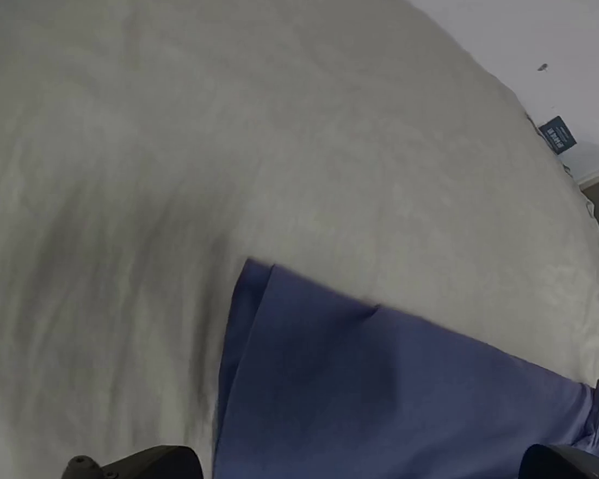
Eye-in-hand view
What's the camera's distance to the spot at pixel (158, 373), in centimetres?
11 cm
Distance of the spot at pixel (221, 68) from the lens, in centimetres?
20 cm
Camera-to-spot at pixel (577, 174) range, in centimetres?
100 cm
Can you see whether the spot at pixel (516, 46) or the spot at pixel (554, 307) is farther from the camera?
the spot at pixel (516, 46)
